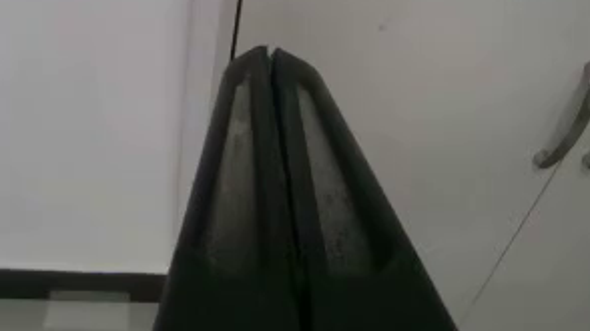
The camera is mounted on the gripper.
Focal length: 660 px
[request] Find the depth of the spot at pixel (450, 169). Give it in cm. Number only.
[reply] 51.7
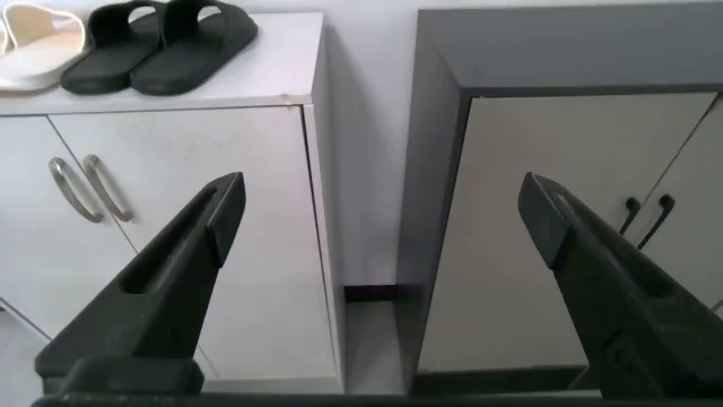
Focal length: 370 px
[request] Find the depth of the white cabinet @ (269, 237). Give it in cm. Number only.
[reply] 52.8
